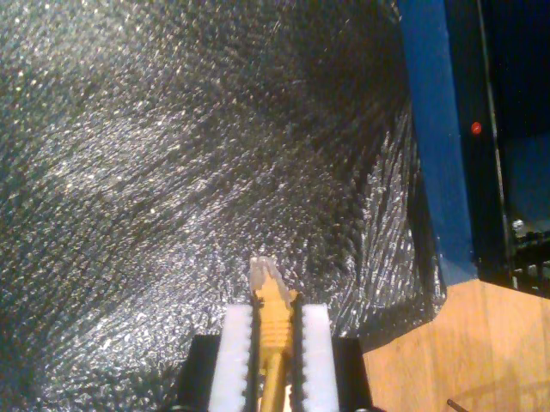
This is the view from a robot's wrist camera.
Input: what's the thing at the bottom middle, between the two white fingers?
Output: a yellow cable with a clear plug
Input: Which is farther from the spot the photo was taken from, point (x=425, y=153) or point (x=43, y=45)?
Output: Point (x=425, y=153)
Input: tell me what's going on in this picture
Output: a gripper with white fingers holds a yellow cable with a clear-tipped plug over a shiny, wrinkly black surface, with a blue and black object on the right and wood below it.
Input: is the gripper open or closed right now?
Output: closed on something
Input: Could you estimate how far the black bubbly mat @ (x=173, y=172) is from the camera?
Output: 36.3 centimeters
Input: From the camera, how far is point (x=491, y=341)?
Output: 134.3 centimeters
